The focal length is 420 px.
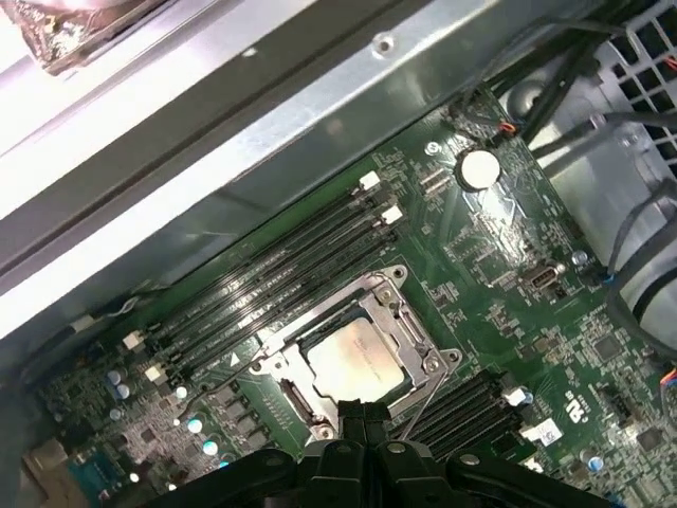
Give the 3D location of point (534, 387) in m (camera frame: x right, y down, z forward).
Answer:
(0.112, 0.074, 0.238)

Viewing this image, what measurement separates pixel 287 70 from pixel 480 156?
0.560 ft

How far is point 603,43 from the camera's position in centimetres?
22.6

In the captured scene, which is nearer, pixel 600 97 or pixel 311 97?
pixel 311 97

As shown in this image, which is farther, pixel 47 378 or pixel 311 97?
pixel 47 378

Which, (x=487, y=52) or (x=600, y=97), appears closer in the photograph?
(x=487, y=52)

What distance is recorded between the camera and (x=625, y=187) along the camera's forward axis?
0.245 m

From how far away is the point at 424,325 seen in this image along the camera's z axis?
0.776ft

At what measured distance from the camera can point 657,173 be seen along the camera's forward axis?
24.2 cm

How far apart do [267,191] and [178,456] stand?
17.3 centimetres

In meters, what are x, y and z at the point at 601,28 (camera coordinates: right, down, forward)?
(0.135, -0.119, 0.212)

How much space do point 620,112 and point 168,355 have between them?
0.954ft

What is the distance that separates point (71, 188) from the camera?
8.1 cm

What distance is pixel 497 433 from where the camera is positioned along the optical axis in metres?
0.233

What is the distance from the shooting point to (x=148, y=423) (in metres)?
0.241

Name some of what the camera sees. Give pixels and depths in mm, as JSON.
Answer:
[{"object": "case wall", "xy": [317, 116], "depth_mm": 82}]

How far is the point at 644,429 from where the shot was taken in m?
0.239

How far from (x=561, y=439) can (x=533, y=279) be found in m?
0.097
